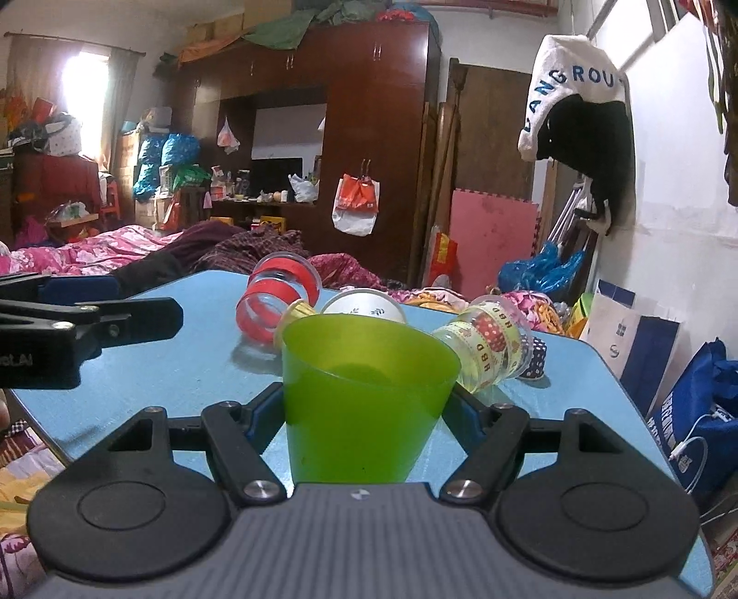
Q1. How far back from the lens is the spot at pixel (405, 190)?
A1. It's roughly 234.9 centimetres from the lens.

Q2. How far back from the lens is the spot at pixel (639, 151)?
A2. It's roughly 85.7 centimetres from the lens.

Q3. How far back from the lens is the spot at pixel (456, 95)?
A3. It's roughly 244.3 centimetres from the lens.

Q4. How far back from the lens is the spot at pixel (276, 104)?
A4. It's roughly 285.5 centimetres from the lens.

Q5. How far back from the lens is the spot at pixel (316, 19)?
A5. It's roughly 209.9 centimetres from the lens.

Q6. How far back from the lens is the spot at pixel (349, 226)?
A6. It's roughly 249.4 centimetres from the lens.

